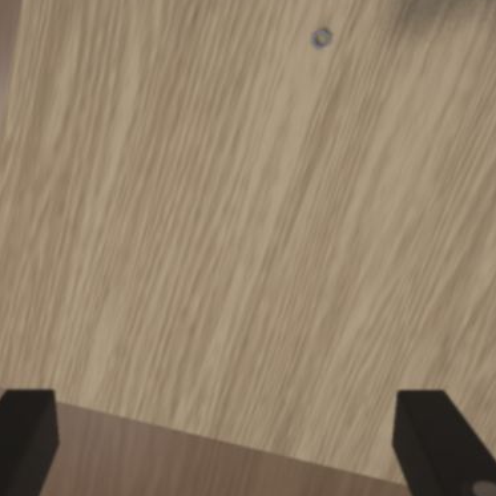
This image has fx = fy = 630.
viewer distance to the nut - 360 millimetres
viewer distance to the spot at (236, 392) - 431 millimetres
the nut up/down offset (gripper frame) - up: 65 millimetres
the nut left-right relation to gripper - right
lateral move to align with the spot at (236, 392) - right: 7 millimetres
